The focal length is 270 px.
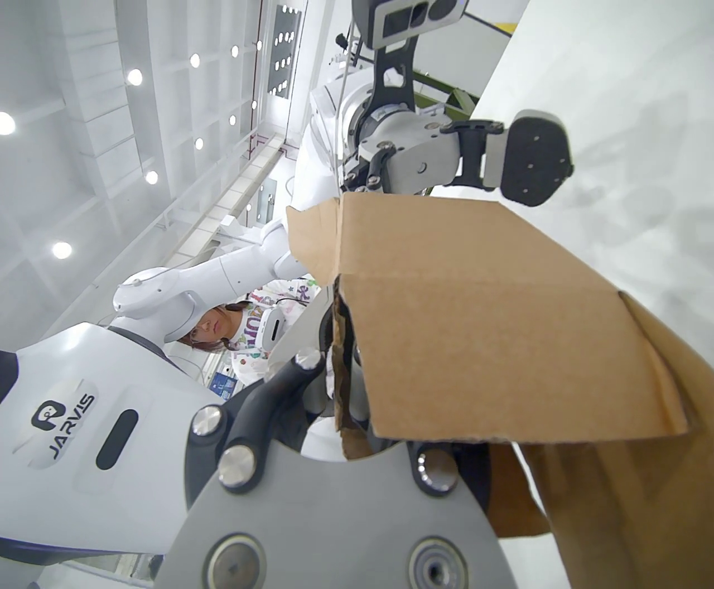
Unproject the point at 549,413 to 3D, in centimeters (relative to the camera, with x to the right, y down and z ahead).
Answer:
(3.8, 2.6, 4.8)

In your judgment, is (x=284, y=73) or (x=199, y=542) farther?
(x=284, y=73)

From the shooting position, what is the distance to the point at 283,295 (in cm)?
97.9

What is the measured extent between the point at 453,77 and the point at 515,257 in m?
1.455

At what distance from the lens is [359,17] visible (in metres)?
0.150

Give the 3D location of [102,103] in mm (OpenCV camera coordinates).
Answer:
(-3530, -2457, 3426)

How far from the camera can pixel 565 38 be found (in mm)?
259

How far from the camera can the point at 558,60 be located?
268mm

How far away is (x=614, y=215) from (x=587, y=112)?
111mm

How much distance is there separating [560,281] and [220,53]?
20.894 ft

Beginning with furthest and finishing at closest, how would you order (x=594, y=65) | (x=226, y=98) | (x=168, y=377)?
(x=226, y=98) > (x=168, y=377) > (x=594, y=65)

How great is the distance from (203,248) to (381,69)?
18.426 ft

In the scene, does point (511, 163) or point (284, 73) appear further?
point (284, 73)

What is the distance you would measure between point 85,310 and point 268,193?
3907 millimetres

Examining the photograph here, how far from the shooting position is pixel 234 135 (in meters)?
5.704

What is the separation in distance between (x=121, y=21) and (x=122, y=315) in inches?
206.06

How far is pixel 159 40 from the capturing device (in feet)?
11.416

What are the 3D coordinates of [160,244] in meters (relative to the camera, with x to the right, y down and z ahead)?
(-3.521, -0.617, 4.737)

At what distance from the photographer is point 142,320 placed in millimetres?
449

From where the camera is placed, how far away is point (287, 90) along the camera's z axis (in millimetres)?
5415

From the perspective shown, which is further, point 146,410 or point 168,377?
point 168,377

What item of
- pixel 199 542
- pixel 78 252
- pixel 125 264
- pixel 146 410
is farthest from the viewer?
pixel 125 264

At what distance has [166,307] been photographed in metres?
0.470
